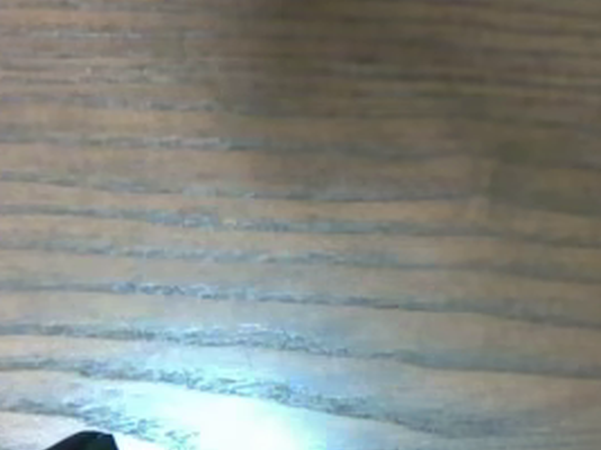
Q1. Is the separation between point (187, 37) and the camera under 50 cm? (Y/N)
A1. Y

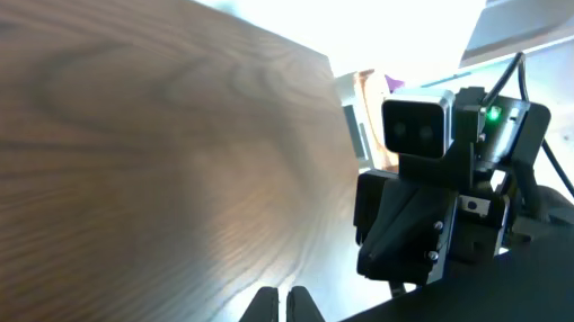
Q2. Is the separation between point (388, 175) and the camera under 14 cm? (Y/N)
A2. N

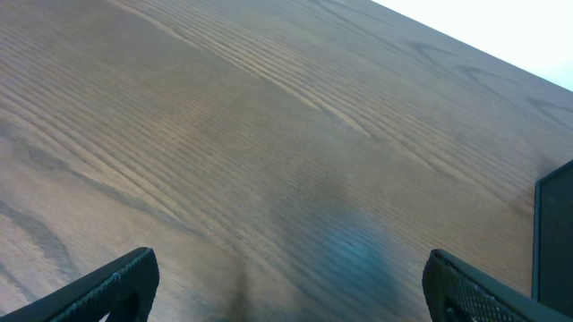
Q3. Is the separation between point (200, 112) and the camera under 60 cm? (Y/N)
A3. Y

